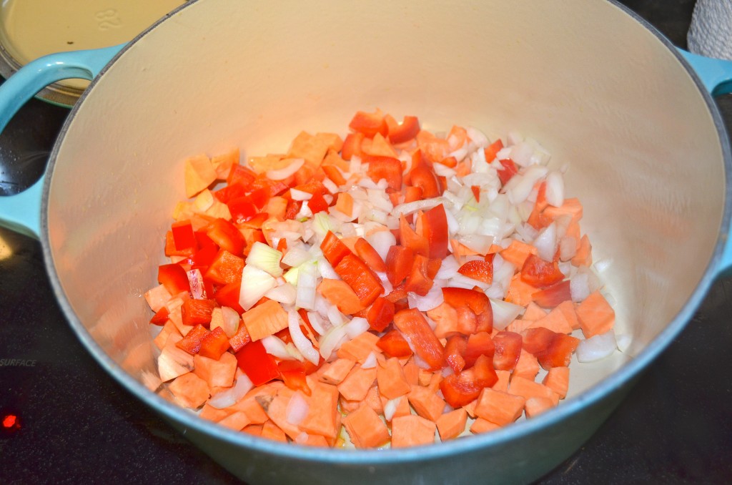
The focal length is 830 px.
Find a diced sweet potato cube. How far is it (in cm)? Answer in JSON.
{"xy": [412, 431], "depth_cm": 31.8}
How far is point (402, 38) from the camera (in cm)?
38.1
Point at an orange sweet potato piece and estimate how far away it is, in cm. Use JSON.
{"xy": [499, 406], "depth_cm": 32.0}
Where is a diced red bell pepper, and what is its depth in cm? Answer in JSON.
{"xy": [420, 336], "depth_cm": 33.6}
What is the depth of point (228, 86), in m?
0.375
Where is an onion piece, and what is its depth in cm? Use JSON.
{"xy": [301, 337], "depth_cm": 34.0}
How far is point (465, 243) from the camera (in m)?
0.359
